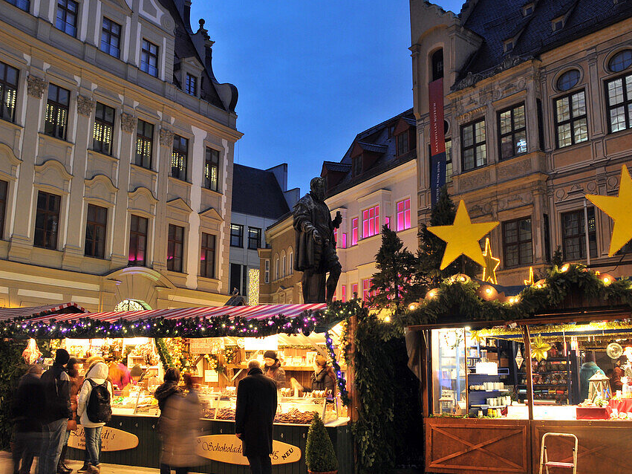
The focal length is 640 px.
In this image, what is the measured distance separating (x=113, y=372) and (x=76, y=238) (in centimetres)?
1061

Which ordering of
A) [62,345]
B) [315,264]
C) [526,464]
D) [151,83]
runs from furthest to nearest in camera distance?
[151,83] → [62,345] → [315,264] → [526,464]

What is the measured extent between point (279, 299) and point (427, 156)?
58.1 feet

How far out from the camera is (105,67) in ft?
81.4

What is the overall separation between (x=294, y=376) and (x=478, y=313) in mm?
3951

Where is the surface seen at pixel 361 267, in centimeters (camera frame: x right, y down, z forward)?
(208, 141, 2943)

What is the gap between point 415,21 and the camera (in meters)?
26.5

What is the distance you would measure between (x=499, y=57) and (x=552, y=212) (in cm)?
680

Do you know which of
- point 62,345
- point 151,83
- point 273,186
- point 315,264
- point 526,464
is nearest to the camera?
point 526,464

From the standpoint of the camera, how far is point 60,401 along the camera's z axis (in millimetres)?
9233

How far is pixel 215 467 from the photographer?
11.0m

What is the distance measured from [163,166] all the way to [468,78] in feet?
41.5

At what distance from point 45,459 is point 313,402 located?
4.13 m

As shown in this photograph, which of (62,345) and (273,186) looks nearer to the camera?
(62,345)

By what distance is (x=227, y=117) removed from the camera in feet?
99.8

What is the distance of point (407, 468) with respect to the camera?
11.6 metres

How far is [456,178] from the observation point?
924 inches

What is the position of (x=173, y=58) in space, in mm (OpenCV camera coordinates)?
(-6204, -7778, 28117)

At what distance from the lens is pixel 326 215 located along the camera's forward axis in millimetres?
12396

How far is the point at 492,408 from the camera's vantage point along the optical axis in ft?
33.7

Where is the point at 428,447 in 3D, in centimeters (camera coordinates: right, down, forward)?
(181, 337, 1028)

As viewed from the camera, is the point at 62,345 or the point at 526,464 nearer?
the point at 526,464

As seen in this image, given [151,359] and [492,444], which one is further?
[151,359]
